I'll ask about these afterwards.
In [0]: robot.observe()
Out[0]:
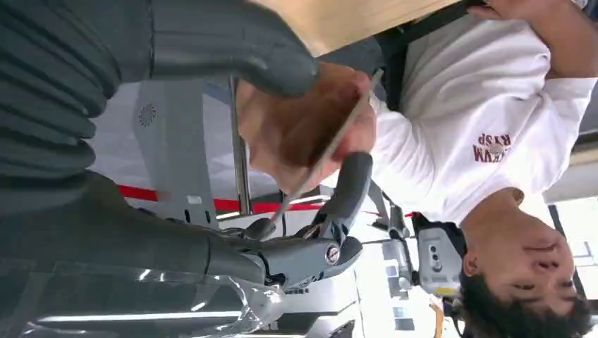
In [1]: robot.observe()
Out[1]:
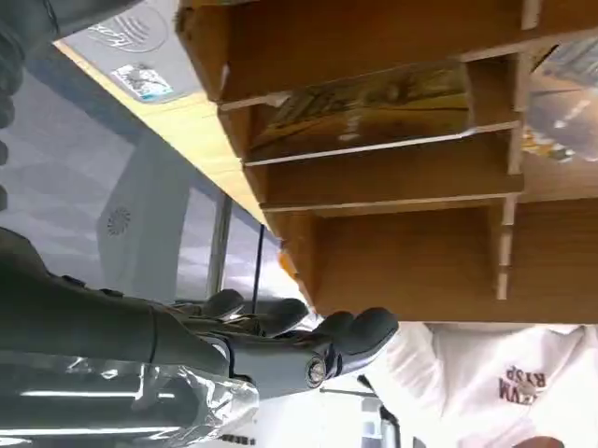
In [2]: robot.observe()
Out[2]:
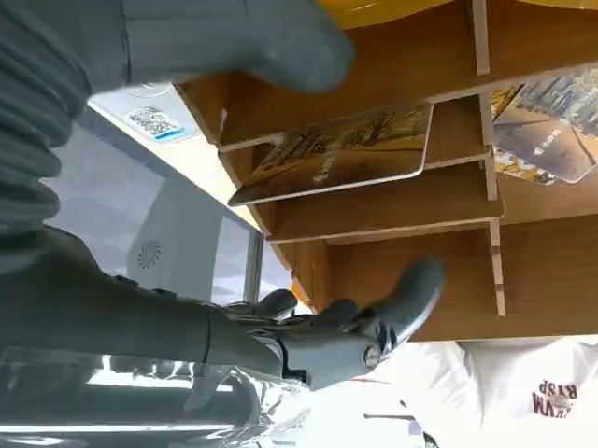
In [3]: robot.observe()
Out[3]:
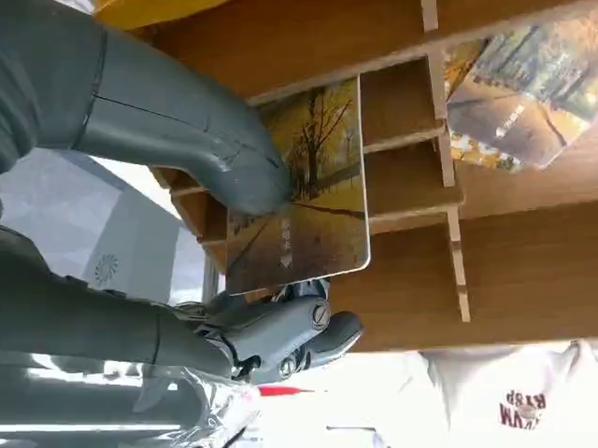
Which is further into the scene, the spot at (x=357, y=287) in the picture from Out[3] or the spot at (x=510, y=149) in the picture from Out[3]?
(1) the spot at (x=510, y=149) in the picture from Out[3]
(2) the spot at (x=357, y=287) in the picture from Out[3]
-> 2
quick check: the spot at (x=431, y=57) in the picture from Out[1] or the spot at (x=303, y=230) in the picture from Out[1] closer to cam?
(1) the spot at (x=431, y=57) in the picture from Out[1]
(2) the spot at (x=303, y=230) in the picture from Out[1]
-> 1
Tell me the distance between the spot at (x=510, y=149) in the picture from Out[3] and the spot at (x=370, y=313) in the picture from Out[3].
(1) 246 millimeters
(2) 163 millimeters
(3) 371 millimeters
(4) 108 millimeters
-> 4
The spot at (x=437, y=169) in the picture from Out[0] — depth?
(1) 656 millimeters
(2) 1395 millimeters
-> 1
